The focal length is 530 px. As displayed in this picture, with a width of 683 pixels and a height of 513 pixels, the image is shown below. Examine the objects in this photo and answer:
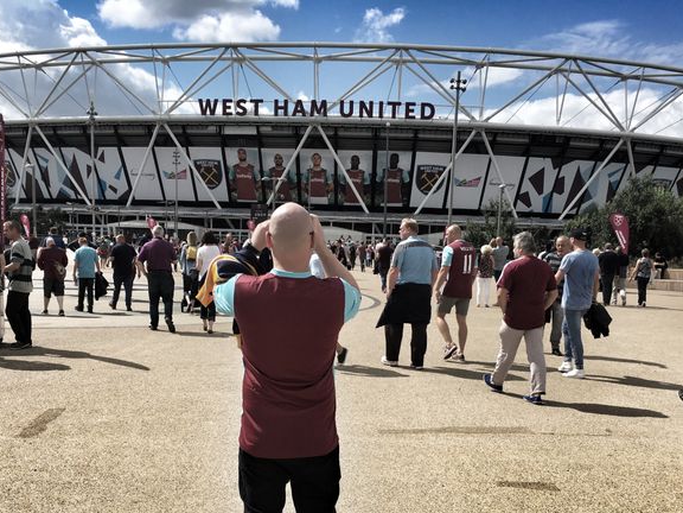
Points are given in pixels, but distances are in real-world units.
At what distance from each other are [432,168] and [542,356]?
41.5 meters

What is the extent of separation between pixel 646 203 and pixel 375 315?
76.7ft

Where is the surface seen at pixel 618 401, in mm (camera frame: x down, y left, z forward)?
(1470, -2794, 5486)

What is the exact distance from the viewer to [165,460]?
361 cm

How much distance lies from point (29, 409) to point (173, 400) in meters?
1.24

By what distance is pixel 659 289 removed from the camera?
23212 millimetres

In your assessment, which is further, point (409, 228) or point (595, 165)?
point (595, 165)

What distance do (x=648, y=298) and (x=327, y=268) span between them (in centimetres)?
1906

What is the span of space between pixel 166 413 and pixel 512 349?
342cm

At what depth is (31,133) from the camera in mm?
43638

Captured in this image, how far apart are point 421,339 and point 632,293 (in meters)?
16.2

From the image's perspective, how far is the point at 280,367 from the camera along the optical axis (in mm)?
1811

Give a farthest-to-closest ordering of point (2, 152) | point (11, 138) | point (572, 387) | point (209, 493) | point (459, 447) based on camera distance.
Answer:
point (11, 138) > point (2, 152) > point (572, 387) > point (459, 447) > point (209, 493)

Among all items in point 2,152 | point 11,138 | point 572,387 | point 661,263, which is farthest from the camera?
point 11,138

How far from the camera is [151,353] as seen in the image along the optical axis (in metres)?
7.05

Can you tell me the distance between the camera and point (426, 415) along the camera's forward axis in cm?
479

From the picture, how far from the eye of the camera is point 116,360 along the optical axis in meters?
6.53

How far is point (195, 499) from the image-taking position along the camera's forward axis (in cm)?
309

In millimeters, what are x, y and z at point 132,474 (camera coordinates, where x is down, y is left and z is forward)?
(1419, 1366, 3368)

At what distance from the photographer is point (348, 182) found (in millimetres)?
45809

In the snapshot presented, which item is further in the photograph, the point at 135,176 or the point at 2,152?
the point at 135,176

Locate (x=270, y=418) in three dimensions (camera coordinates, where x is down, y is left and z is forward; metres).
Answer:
(0.56, 0.25, 1.82)

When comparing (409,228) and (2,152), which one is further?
(2,152)
